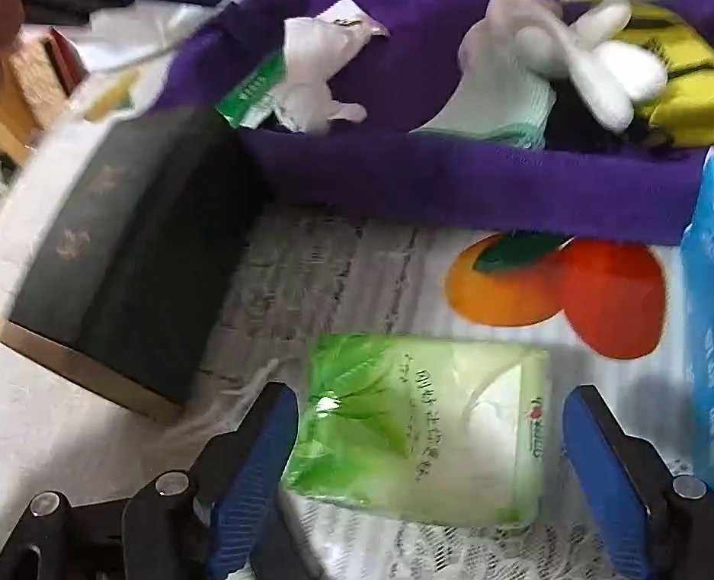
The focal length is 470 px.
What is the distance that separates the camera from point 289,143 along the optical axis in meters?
0.18

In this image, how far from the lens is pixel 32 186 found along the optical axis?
1.111ft

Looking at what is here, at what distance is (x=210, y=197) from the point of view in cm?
18.3

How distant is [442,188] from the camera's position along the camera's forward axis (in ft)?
0.54

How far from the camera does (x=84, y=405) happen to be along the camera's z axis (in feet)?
0.66

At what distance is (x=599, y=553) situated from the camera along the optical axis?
4.41 inches

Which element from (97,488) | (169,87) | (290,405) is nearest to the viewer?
(290,405)

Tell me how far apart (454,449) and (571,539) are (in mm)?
49

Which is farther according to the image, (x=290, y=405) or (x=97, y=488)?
(x=97, y=488)

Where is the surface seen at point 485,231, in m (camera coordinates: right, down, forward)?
(0.050, -0.023, 0.178)

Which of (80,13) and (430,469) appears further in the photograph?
(80,13)

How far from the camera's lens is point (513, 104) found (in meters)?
0.16

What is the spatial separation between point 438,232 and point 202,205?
0.313ft

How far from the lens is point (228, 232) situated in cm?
19.8

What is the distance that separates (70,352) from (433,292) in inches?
5.15

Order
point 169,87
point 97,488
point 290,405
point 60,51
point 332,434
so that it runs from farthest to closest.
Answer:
point 60,51, point 169,87, point 97,488, point 332,434, point 290,405

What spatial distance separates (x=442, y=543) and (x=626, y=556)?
0.08 metres

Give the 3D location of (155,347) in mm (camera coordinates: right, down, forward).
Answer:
(-76, 22, 165)

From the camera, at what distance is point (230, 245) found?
200 millimetres

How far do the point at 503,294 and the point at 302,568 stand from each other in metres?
0.12

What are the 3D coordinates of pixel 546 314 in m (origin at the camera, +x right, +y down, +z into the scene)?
(0.066, 0.009, 0.155)

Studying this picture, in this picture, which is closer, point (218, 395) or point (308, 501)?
point (308, 501)

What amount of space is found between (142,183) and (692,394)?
20.7 cm
